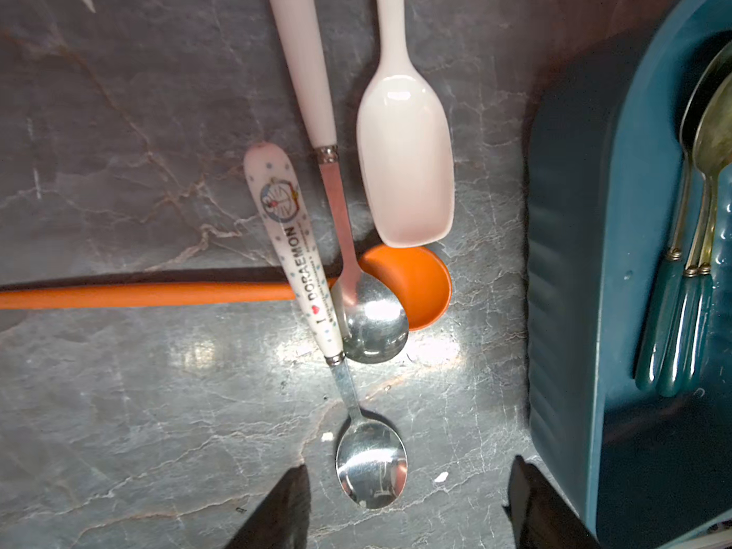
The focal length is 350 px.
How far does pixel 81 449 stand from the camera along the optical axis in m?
0.16

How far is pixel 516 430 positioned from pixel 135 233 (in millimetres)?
218

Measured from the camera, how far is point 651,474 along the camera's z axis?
0.20m

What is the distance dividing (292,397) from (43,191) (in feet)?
0.38

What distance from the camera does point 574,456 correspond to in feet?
0.48

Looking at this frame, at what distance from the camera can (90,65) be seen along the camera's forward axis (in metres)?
0.13

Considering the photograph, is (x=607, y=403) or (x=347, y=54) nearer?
(x=347, y=54)

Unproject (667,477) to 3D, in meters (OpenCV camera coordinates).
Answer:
(0.189, 0.119, 0.194)

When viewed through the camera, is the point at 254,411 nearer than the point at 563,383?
No

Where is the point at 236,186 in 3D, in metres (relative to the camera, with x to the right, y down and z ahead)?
(-0.048, -0.031, 0.143)

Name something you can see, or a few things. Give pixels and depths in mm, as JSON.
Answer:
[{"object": "orange spoon", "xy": [130, 292], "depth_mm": 144}, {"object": "box", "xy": [565, 297], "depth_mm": 136}, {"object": "white-handled metal spoon", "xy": [375, 315], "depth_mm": 154}, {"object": "Doraemon-handled spoon", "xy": [287, 245], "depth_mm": 130}, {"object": "pink spoon", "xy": [405, 157], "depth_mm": 138}]

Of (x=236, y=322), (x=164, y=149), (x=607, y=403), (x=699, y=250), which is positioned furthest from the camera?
(x=607, y=403)

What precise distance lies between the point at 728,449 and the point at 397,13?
29.9cm

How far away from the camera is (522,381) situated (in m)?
0.20

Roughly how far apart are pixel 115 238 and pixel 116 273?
13mm

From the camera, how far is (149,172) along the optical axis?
0.451 ft

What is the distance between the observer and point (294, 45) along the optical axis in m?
0.12

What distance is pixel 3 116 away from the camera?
0.418 ft
